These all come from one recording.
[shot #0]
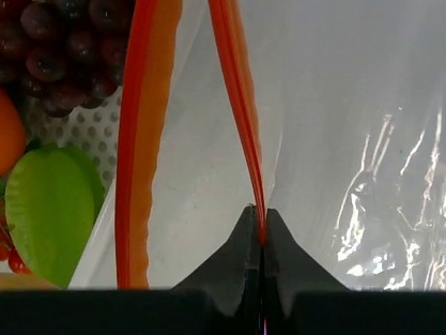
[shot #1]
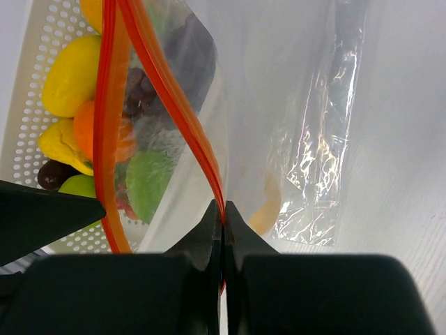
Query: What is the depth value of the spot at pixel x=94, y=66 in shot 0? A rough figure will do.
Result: 24 cm
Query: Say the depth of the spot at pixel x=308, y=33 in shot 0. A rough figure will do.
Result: 25 cm
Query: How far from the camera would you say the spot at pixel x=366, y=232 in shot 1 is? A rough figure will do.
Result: 30 cm
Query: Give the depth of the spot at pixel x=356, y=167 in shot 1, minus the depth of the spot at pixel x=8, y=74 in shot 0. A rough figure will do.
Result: 5 cm
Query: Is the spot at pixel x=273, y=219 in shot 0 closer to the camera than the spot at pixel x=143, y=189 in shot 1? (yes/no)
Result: yes
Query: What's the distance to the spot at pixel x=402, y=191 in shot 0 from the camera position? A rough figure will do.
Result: 26 cm
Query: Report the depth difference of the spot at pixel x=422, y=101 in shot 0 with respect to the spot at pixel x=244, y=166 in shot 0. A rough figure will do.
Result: -4 cm
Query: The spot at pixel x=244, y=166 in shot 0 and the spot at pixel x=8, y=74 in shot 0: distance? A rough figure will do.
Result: 15 cm
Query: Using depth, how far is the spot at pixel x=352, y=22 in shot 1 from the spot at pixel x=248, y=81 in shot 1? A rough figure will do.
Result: 12 cm
